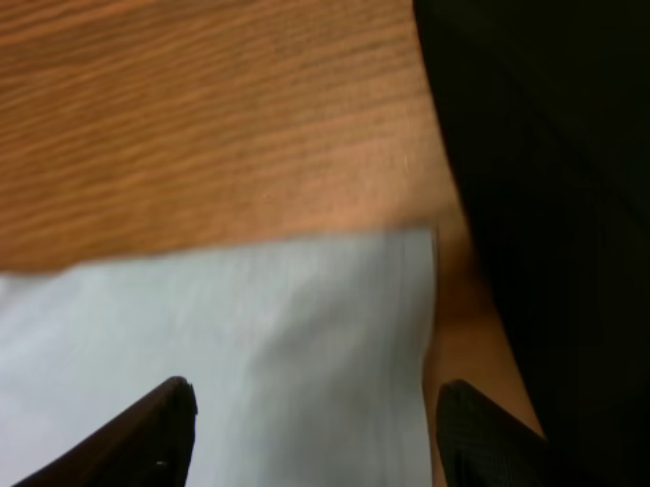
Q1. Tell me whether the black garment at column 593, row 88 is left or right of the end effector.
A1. right

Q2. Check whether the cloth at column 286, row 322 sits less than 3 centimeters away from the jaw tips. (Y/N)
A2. N

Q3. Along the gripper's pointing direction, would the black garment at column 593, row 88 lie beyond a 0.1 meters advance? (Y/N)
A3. N

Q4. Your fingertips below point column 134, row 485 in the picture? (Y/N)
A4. N

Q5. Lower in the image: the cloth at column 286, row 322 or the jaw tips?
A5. the jaw tips

